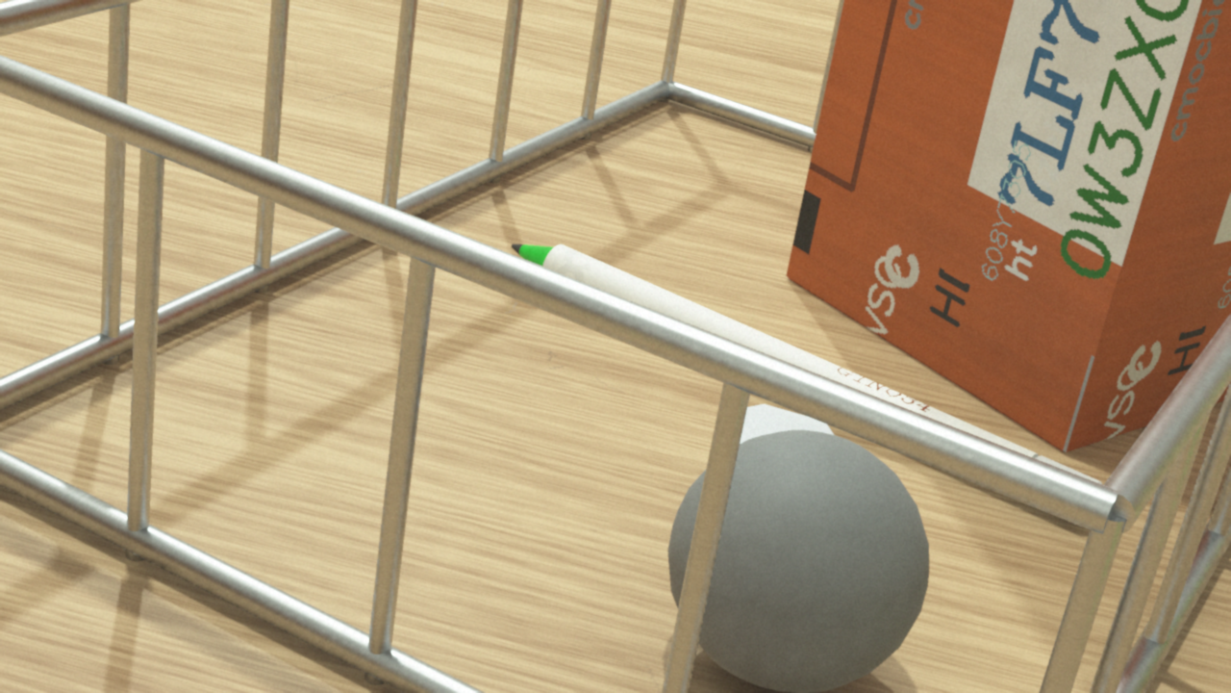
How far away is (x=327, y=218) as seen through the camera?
269mm

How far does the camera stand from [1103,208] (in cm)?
38.2

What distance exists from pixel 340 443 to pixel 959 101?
0.503 ft

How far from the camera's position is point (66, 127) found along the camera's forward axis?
18.79 inches

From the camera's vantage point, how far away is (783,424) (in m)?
0.378

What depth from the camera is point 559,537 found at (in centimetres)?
34.3

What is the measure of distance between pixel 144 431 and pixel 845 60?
0.647 feet

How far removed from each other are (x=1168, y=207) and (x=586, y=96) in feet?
0.615

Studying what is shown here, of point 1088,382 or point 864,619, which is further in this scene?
point 1088,382

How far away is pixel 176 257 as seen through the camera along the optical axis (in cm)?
42.1

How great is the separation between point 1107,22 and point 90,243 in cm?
22.5

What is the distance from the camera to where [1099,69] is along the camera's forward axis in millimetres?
376

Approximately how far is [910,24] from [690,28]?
0.224m

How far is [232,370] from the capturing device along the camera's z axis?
1.246ft

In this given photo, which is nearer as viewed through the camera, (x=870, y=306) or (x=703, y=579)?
(x=703, y=579)

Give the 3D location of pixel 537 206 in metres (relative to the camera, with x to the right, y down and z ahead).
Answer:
(-0.020, -0.036, 0.477)

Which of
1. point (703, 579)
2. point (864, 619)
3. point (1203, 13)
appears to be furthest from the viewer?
point (1203, 13)

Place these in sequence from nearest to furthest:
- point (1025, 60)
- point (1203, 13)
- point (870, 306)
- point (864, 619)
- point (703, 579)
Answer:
point (703, 579) → point (864, 619) → point (1203, 13) → point (1025, 60) → point (870, 306)

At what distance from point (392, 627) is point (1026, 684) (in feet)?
0.365

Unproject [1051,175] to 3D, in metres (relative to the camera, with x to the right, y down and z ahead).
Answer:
(0.091, -0.036, 0.390)

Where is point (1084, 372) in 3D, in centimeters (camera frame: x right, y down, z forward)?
(9.8, 0.6, 39.3)

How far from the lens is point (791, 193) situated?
511mm

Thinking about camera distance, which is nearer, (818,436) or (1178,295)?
(818,436)
